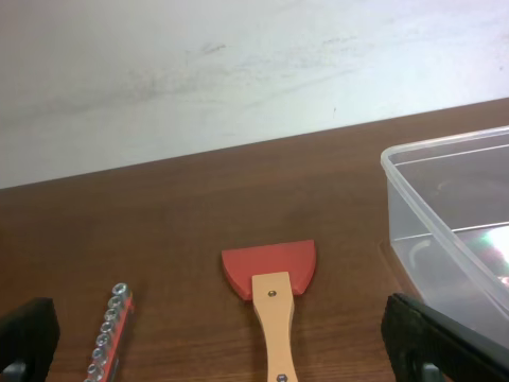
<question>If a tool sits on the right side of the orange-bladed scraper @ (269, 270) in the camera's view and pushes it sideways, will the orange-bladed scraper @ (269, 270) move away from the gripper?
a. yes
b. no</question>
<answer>b.</answer>
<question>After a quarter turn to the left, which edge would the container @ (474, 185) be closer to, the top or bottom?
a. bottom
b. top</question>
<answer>b.</answer>
